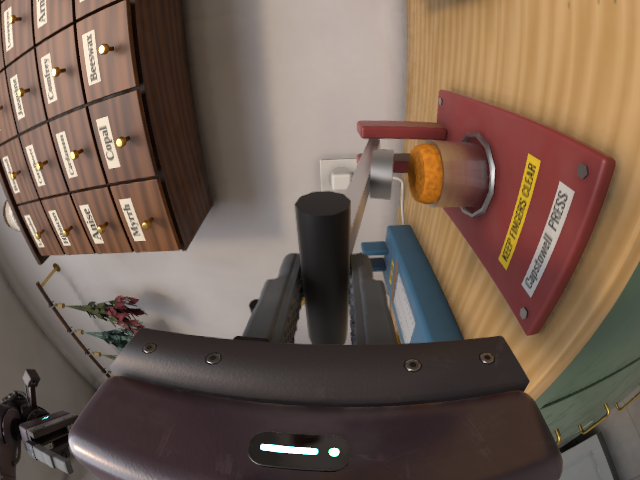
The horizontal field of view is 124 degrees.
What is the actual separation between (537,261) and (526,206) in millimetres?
43

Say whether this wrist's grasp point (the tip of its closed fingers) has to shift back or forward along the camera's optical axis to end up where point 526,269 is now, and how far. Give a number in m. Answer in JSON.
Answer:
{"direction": "forward", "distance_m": 0.028}

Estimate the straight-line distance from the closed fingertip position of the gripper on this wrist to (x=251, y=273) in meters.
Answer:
0.619

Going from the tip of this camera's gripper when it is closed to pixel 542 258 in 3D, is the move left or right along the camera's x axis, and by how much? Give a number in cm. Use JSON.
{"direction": "right", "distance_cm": 15.7}

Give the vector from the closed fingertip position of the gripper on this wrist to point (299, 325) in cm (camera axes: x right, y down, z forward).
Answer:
(-6.6, 24.3, 70.6)

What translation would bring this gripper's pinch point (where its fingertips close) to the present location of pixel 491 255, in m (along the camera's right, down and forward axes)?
(0.158, -0.002, 0.083)

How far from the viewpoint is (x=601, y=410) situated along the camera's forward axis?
1.432 feet

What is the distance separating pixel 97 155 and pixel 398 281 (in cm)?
54.2

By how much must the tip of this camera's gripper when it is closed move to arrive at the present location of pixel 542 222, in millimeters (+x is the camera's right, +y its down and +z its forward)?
(156, -29, 7)

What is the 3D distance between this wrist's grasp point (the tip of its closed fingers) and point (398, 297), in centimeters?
35.2

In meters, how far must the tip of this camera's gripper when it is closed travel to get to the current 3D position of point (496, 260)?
0.174

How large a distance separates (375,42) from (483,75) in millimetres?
297

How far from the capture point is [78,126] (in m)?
0.334

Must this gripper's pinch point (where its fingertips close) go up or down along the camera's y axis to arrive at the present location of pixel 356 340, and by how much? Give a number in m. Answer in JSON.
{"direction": "down", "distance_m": 0.017}

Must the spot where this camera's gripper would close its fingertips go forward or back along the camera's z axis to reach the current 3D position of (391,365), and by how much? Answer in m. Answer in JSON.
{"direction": "back", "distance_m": 0.097}

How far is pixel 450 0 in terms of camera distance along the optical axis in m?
0.257

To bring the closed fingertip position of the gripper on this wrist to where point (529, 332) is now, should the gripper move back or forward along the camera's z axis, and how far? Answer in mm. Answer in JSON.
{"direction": "forward", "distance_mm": 21}

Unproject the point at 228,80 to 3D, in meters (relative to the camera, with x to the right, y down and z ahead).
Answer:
(-0.174, -0.304, 0.487)

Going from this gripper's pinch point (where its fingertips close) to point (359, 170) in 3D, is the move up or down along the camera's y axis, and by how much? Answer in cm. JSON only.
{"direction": "up", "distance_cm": 7.7}

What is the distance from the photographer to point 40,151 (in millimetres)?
345
